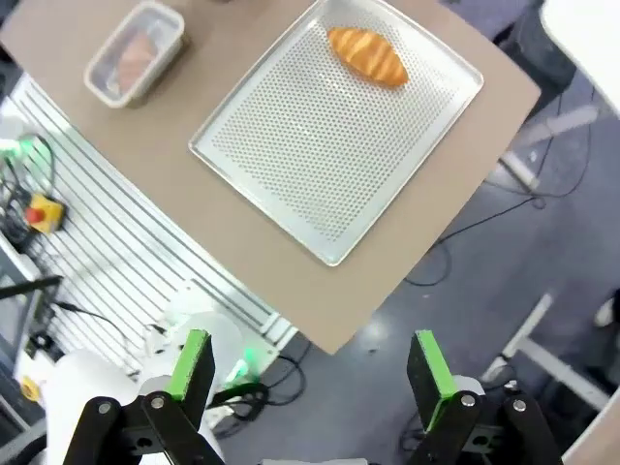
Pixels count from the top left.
Which one is more distant from the lens: the spot at pixel (x=503, y=175) or the spot at pixel (x=459, y=101)?

spot at pixel (x=503, y=175)

Report the point-to-point distance between the spot at pixel (x=503, y=175) and the tray seen at (x=320, y=145). (in cm)

119.0

Assess if the tray seen at (x=320, y=145) is at a larger distance from the camera than the spot at pixel (x=460, y=344). (yes/no)

no

How far from the camera would you say the spot at pixel (x=152, y=155) is in cm?

55.0

